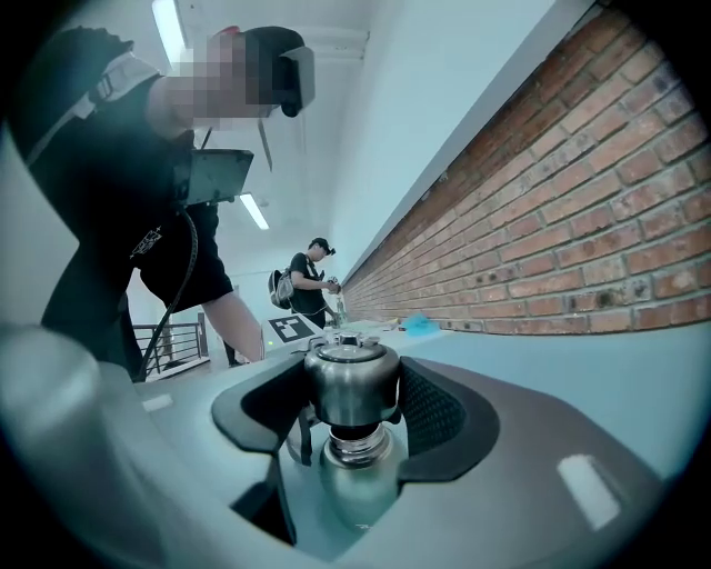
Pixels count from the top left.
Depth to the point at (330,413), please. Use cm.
The distance between the lens and the point at (330,413) is 7.5 cm.
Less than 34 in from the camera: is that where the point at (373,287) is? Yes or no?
no
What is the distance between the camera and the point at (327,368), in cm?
The depth of the point at (327,368) is 7.7 cm.
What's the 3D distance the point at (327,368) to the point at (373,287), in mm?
The vector from the point at (327,368) to the point at (373,287) has a length of 1673 mm.
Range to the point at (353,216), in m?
The camera sees the point at (353,216) at a depth of 1.623 m.
